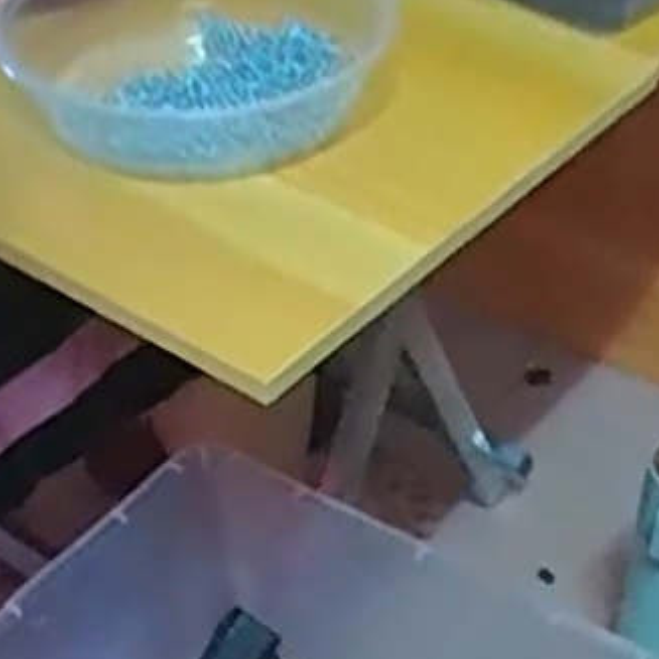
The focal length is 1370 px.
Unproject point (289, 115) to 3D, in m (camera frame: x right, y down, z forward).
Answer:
(-0.018, -0.096, 0.631)

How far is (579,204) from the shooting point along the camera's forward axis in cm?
130.8

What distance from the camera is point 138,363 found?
712 mm

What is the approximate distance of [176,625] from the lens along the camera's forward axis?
74.4 centimetres

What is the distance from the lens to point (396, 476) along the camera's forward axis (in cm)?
109.9

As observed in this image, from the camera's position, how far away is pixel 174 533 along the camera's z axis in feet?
2.400

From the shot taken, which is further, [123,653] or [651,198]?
[651,198]

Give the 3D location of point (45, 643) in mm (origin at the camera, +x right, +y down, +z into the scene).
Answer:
(-146, 161, 691)

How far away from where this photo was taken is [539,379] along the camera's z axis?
1.426 metres

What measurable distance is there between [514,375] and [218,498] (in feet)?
2.373

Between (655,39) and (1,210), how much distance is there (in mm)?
364

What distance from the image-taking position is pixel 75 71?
72.4 cm

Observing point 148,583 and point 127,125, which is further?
point 148,583

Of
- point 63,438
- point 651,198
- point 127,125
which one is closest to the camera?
point 127,125

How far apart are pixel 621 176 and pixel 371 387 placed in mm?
466

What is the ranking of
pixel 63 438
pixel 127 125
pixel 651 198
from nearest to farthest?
pixel 127 125, pixel 63 438, pixel 651 198

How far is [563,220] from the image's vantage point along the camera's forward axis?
131.9 cm

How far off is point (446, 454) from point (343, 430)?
0.825ft

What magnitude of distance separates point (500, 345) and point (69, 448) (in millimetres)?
750

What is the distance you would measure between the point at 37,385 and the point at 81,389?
0.94 inches

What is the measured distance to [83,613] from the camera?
709mm

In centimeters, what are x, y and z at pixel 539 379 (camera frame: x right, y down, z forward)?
(21.8, 5.3, 142.6)
